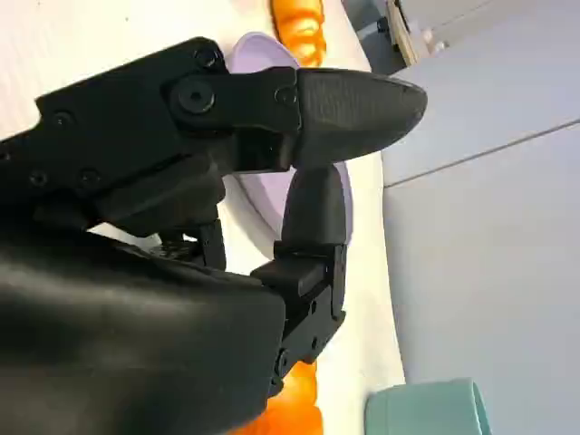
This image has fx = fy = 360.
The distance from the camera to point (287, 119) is 3 in.
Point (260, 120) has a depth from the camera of 3 in.
